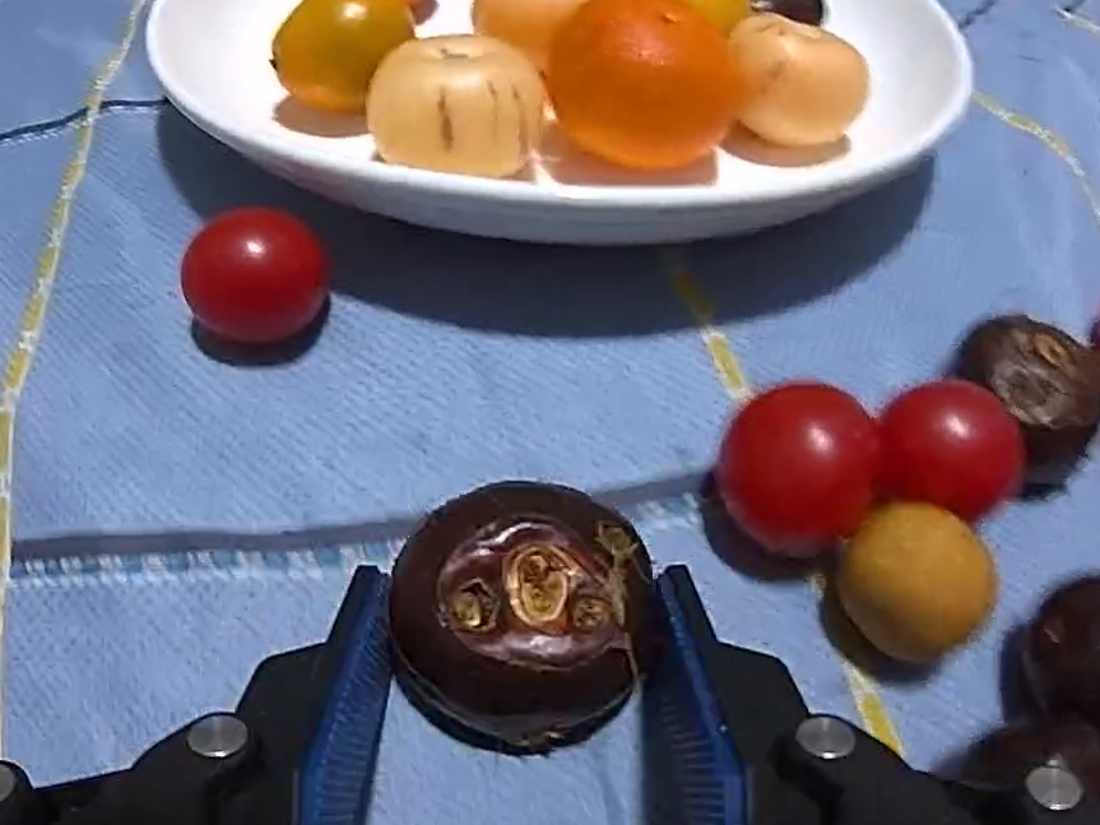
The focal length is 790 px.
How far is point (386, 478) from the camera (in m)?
0.146
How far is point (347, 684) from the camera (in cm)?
9.1
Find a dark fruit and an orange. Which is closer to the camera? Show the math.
Dark fruit: pixel (519, 594), depth ≈ 10.7 cm
Orange: pixel (640, 77), depth ≈ 16.4 cm
Depths: 10.7 < 16.4
Answer: dark fruit
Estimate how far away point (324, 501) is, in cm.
14.2
